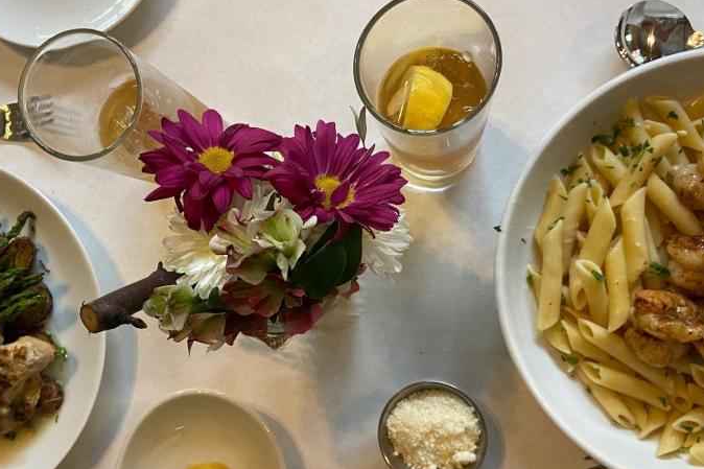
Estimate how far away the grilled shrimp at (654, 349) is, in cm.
49.9
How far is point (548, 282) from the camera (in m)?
0.517
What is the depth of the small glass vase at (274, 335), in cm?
47.3
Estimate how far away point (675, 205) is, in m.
0.516
